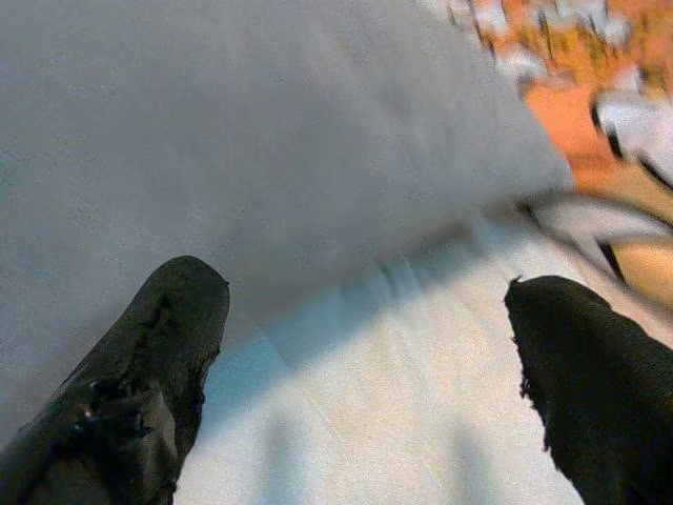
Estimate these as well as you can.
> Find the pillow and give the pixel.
[262, 126]
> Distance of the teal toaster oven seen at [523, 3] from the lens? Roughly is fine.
can't see any teal toaster oven
